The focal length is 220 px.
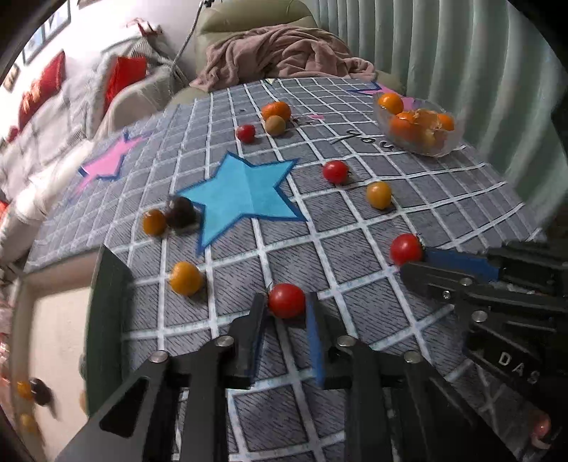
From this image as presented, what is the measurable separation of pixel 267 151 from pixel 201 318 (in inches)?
7.27

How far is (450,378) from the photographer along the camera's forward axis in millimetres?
88

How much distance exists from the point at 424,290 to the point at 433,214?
0.092m

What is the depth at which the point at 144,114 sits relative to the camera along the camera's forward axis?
0.597m

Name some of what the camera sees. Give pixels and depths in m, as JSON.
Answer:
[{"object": "dark plum", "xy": [181, 212], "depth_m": 0.163}, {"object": "brown fruit", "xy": [275, 126], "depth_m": 0.236}, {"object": "red cherry tomato", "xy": [287, 300], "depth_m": 0.115}, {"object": "grey checked tablecloth", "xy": [355, 231], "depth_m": 0.157}, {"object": "dark-walled box", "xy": [107, 284], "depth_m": 0.119}]

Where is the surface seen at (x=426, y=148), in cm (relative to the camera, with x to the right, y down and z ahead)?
(16.4, -11.1, 20.1)

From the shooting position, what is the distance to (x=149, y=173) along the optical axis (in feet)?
0.752

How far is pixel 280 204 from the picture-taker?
178 mm

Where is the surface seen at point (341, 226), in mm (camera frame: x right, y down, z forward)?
(41, -13, 161)

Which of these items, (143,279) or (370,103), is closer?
(143,279)

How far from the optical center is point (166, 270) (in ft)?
0.484

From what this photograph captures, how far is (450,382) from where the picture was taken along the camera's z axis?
86 millimetres

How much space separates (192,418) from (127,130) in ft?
1.883

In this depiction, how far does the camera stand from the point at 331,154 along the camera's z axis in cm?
21.6

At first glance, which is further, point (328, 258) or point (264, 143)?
point (264, 143)

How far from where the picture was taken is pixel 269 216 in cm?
17.1

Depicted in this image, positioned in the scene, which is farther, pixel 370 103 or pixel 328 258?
pixel 370 103

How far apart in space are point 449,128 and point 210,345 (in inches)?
12.39
